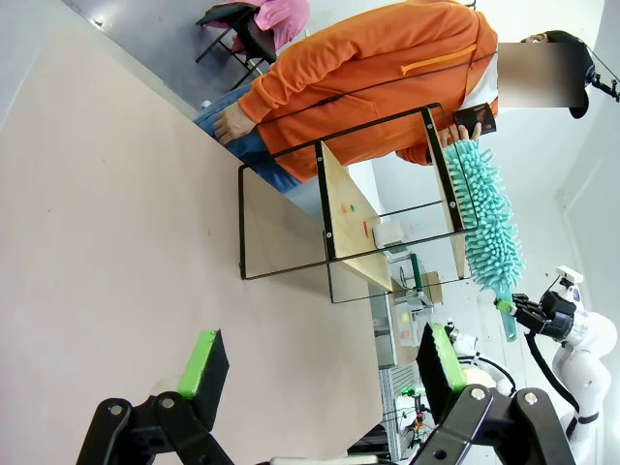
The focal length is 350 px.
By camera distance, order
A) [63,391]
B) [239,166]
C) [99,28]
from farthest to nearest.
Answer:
[99,28], [239,166], [63,391]

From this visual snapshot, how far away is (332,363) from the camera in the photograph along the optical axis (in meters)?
0.803

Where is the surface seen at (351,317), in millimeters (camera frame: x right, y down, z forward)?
(102, 199, 1021)

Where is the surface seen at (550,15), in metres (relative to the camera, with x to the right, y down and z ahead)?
(1.771, -1.774, 1.781)

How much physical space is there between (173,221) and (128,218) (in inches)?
3.10

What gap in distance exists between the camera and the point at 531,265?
349.5 cm

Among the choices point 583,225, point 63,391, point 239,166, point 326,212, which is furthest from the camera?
point 583,225

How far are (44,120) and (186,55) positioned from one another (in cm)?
215.5

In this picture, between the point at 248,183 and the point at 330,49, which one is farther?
the point at 248,183

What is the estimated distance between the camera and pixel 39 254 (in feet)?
0.767

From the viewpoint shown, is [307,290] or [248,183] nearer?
[248,183]

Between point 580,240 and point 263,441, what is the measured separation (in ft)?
13.251

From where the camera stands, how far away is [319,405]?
67.3 centimetres

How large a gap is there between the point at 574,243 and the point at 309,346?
391.4 centimetres

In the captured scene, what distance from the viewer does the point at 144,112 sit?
16.19 inches

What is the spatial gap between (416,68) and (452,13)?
13.4cm

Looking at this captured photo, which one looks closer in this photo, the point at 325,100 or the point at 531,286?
the point at 325,100

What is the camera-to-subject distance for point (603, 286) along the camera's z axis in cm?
271.4

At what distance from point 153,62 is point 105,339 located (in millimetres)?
1951

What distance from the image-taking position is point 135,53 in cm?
151.7

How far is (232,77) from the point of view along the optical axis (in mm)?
2524

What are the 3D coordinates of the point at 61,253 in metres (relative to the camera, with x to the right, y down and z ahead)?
(-0.230, 0.003, 0.258)

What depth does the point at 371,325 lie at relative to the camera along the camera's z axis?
1204 millimetres
